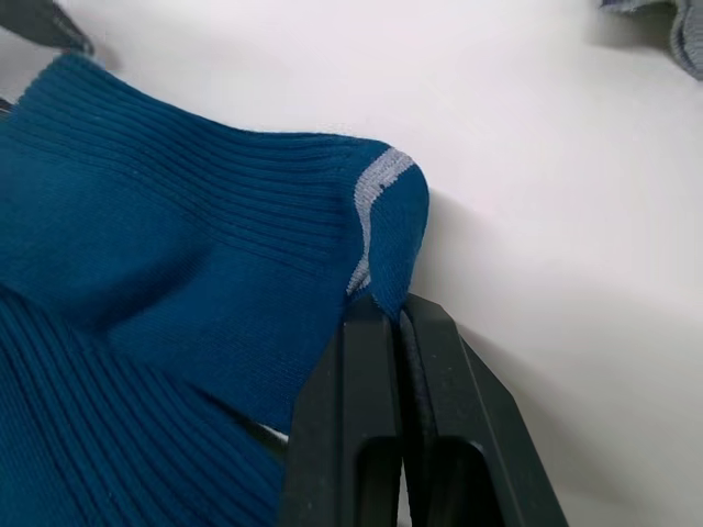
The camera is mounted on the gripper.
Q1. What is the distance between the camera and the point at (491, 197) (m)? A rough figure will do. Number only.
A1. 0.11

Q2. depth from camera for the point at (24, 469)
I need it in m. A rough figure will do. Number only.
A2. 0.10

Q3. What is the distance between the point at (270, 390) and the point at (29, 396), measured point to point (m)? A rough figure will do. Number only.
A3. 0.06

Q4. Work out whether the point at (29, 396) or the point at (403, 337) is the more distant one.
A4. point at (29, 396)

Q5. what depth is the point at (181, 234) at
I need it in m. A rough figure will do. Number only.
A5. 0.12

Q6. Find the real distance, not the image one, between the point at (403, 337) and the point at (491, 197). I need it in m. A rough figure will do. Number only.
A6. 0.06

